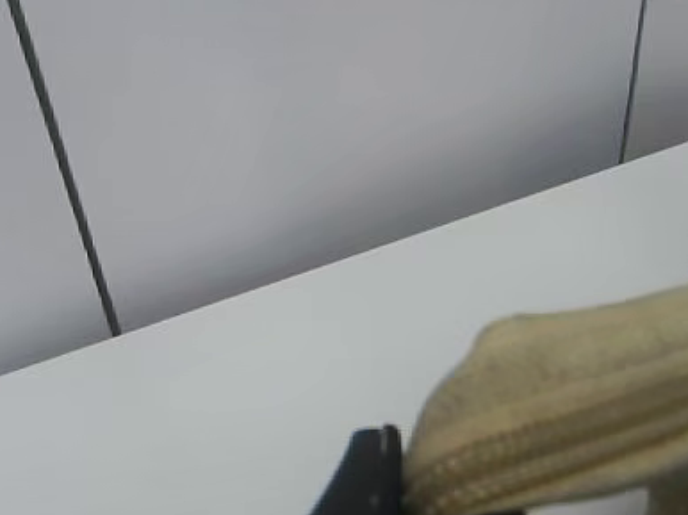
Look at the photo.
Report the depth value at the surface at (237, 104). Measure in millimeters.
approx. 476 mm

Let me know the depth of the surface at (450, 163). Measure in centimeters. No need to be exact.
approx. 56 cm

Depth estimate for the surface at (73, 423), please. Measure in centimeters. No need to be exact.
approx. 42 cm

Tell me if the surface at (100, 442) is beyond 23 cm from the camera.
yes

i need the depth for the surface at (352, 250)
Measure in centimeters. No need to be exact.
approx. 56 cm

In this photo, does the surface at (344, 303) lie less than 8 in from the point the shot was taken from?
no

